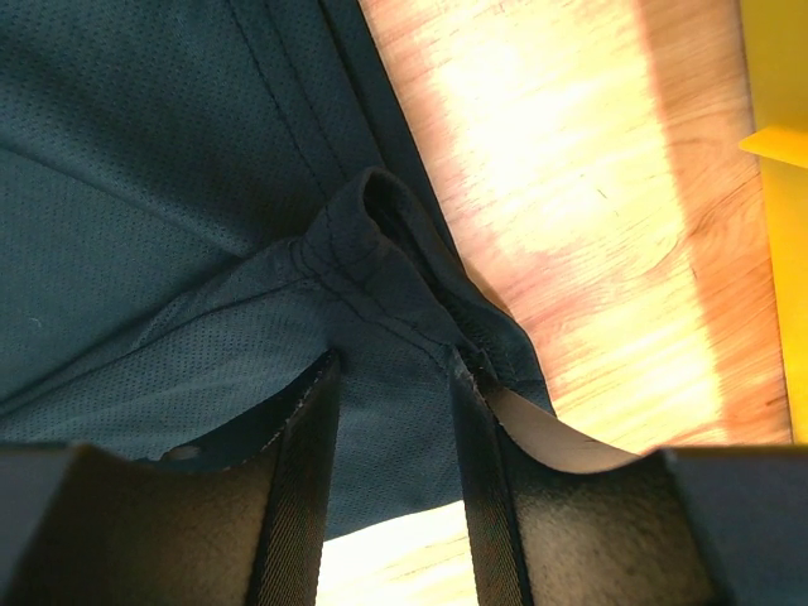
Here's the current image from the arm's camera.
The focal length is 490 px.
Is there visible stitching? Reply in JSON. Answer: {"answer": "yes"}
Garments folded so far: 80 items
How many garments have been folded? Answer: 80 items
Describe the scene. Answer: A dark blue-green piece of fabric with stitched seams lies folded on a light wooden surface. Two dark gripper fingers reach in from the bottom of the view, close to the fabric. Something bright yellow runs along the right edge.
How big is the gap between the gripper tips and the folded hem @ x=378, y=216? [millimetres] Answer: 47 millimeters
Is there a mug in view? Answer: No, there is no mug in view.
